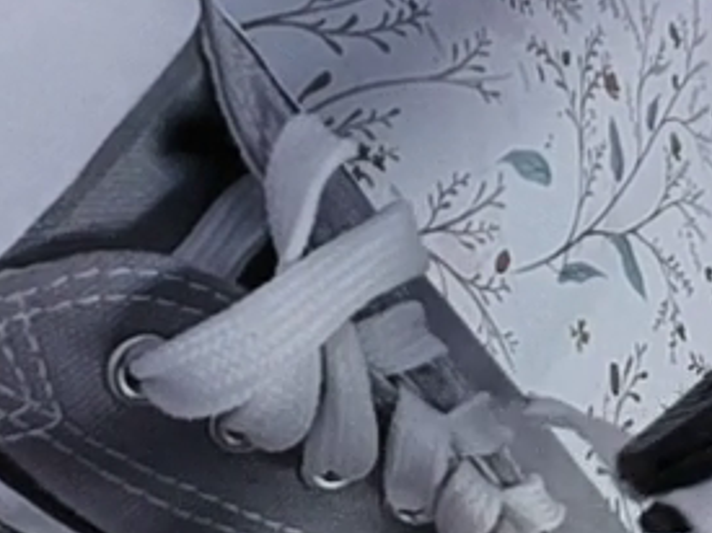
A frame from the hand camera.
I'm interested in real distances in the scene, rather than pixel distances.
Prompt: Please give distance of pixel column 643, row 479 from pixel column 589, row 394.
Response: Roughly 16.9 cm.

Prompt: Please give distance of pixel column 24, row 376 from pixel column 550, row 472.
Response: Roughly 7.1 cm.

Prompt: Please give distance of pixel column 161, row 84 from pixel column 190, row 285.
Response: Roughly 2.7 cm.

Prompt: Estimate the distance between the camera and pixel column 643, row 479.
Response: 10.4 cm or so.

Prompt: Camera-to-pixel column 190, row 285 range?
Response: Approximately 10.8 cm.

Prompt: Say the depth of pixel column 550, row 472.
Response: Depth: 12.1 cm.

